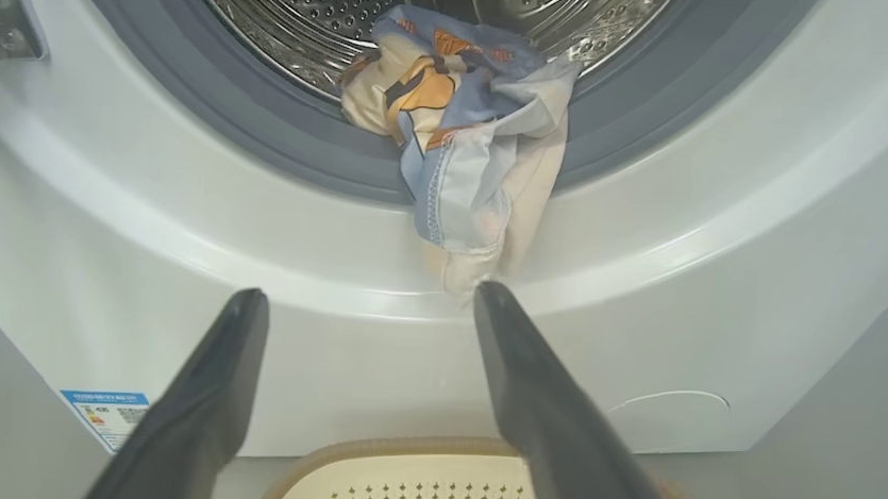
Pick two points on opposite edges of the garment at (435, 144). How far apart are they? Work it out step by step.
Real size ~ 13.1 cm
Edge pixels: (343, 110), (551, 188)
Size in pixels = sqrt((551 - 343)**2 + (188 - 110)**2) = 222 px
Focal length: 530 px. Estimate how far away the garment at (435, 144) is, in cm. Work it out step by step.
Distance = focal length * real size / size in pixels = 530 * 13.1 / 222 = 31.3 cm
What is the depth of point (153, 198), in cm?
28.9
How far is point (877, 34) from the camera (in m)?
0.226
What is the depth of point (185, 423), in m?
0.073
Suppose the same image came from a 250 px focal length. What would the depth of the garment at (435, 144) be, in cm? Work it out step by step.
Distance = focal length * real size / size in pixels = 250 * 13.1 / 222 = 14.8 cm
